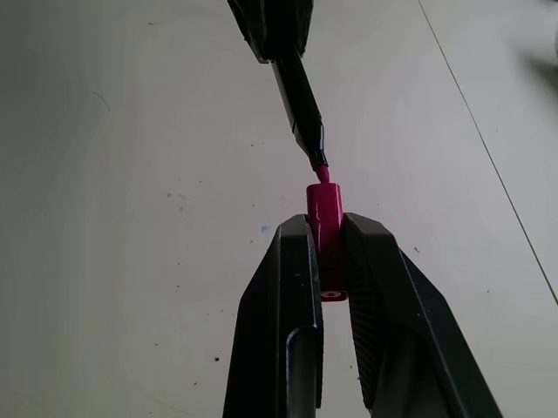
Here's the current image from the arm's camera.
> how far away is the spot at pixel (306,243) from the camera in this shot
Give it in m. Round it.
0.07
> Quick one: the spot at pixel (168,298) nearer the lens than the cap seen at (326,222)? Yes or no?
No
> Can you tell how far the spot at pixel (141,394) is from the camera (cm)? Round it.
15
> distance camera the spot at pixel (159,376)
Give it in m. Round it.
0.15
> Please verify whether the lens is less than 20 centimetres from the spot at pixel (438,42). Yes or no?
No
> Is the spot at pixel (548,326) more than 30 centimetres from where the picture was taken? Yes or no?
No
